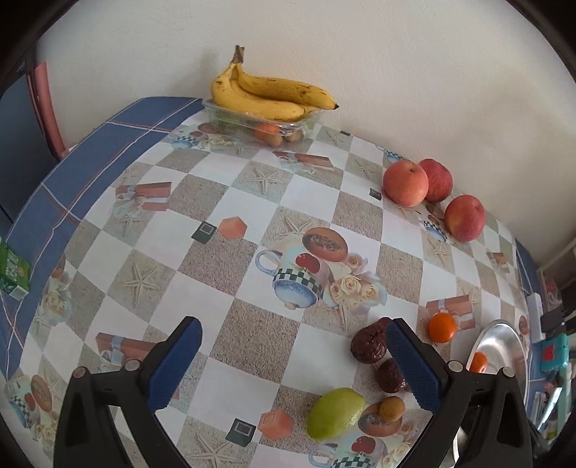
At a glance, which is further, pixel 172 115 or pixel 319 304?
pixel 172 115

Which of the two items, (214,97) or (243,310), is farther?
(214,97)

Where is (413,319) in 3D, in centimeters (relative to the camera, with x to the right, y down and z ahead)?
(13.7, 7.5, 21.6)

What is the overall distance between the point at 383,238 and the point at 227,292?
0.629 ft

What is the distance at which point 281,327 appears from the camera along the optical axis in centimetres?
19.2

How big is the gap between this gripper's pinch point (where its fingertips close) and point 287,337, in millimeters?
70

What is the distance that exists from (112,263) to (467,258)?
49.2 cm

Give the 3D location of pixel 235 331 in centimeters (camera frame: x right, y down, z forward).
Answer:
(-5.0, 6.8, 18.2)

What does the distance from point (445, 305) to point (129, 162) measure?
0.50 m

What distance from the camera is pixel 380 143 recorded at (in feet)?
1.25

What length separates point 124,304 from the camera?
16.8 cm

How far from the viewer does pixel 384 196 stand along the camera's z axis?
0.31 metres

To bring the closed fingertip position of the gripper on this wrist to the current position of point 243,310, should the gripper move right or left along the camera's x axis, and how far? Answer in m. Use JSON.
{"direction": "left", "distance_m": 0.044}

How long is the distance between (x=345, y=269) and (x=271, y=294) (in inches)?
3.30

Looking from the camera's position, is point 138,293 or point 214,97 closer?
point 138,293

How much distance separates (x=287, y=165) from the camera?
295 mm

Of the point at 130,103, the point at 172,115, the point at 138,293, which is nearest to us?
the point at 138,293

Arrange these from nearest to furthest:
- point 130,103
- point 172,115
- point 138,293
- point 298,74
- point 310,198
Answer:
point 138,293, point 310,198, point 298,74, point 172,115, point 130,103

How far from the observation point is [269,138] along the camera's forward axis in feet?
0.99

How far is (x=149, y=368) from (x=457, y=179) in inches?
21.60

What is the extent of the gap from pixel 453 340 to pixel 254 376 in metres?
0.24

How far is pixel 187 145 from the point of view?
11.51 inches

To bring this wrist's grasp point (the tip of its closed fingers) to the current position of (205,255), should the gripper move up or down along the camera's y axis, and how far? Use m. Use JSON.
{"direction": "up", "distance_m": 0.033}

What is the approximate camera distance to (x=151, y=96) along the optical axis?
1.278ft

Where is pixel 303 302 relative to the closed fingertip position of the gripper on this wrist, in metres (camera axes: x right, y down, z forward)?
(0.011, 0.012, 0.077)

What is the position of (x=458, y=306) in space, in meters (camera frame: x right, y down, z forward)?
(0.223, 0.070, 0.229)

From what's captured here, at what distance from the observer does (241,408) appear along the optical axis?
14.9cm
